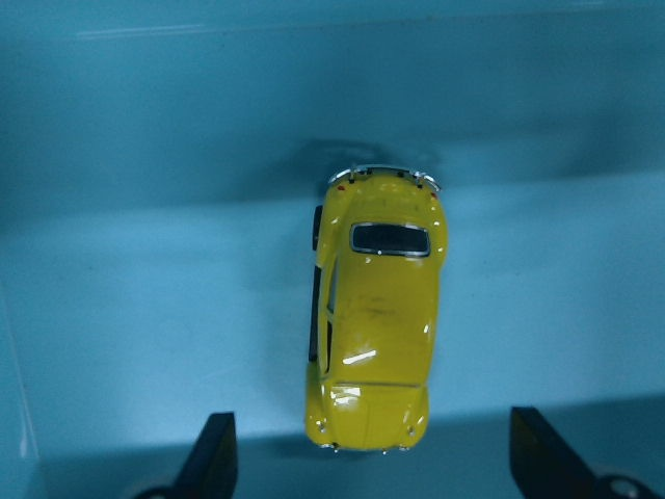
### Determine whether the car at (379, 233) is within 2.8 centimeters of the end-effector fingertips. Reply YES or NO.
NO

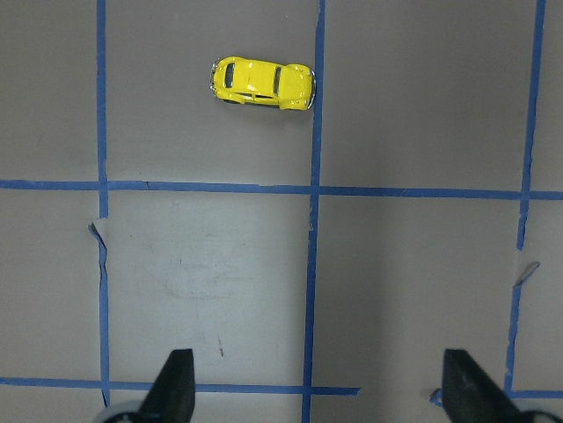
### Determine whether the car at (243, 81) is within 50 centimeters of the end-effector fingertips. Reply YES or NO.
YES

